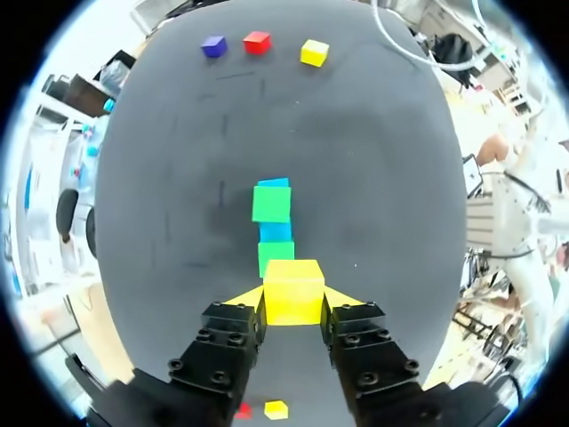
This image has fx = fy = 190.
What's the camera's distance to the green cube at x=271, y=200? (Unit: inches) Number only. 6.0
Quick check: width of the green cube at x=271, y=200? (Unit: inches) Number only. 1.2
